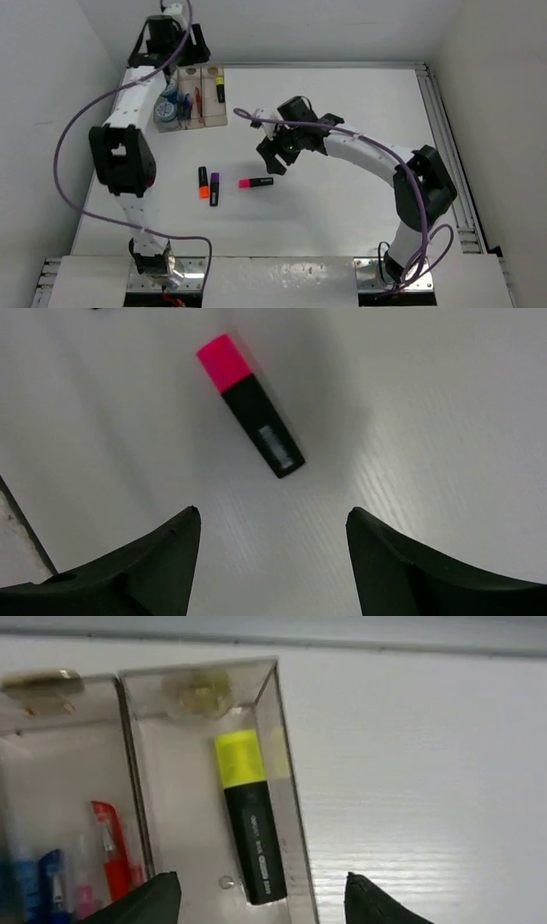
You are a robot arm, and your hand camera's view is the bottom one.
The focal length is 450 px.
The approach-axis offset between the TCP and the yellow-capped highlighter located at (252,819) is 10 cm.
